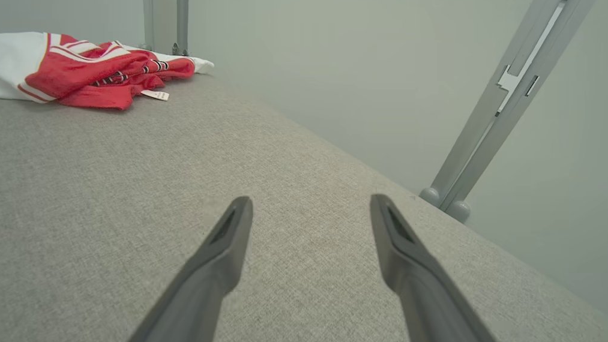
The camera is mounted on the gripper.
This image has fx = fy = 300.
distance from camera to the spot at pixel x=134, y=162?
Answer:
26 centimeters.
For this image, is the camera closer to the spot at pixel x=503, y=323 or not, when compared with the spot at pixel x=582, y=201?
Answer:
Yes.
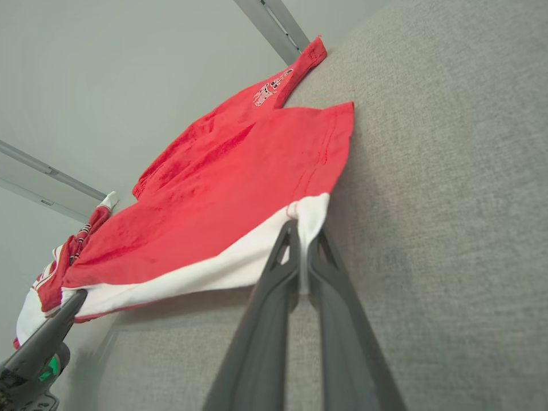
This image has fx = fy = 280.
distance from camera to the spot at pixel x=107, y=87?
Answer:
77 centimeters.
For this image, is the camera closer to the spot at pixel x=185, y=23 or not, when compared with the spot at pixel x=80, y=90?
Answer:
Yes.
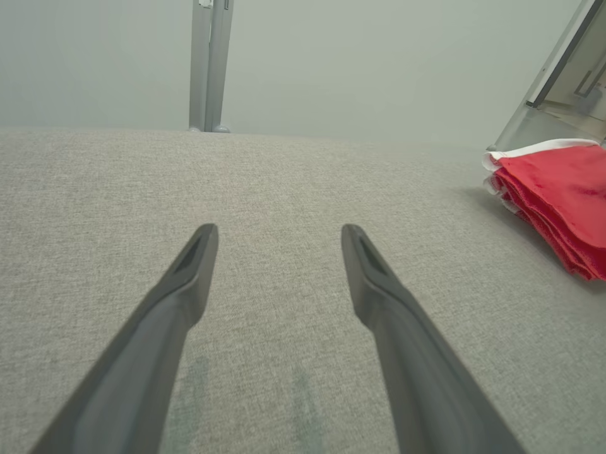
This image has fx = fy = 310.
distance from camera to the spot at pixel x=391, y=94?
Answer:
80 centimeters.
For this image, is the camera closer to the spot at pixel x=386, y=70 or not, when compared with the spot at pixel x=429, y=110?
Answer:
Yes.
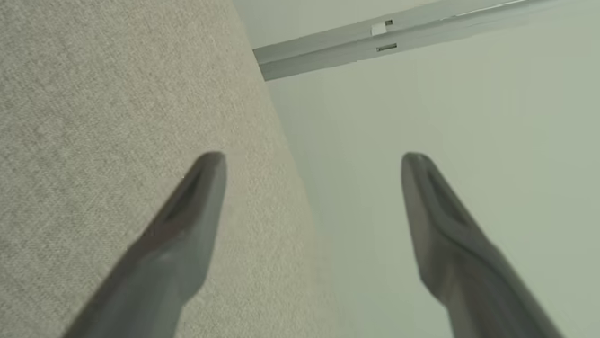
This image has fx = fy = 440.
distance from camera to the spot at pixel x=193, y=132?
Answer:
28 centimeters.
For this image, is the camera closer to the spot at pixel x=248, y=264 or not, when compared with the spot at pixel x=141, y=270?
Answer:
No.
